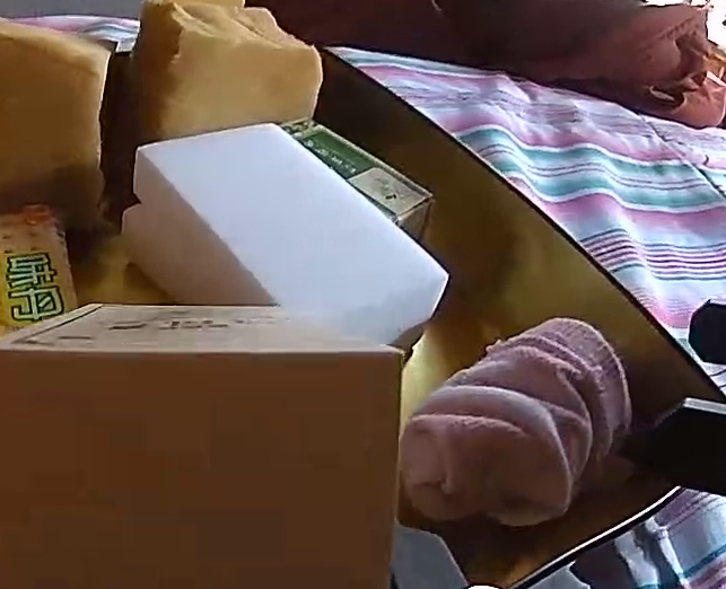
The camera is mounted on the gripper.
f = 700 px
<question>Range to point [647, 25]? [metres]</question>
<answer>0.536 metres.</answer>
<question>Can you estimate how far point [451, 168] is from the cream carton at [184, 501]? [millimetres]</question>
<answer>224 millimetres.</answer>
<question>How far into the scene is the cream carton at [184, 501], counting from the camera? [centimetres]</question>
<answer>7.4 centimetres.</answer>
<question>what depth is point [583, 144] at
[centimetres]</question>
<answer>46.8 centimetres.</answer>
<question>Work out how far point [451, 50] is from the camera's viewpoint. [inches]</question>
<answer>23.1 inches.</answer>
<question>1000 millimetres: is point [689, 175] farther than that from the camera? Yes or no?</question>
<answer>No.</answer>
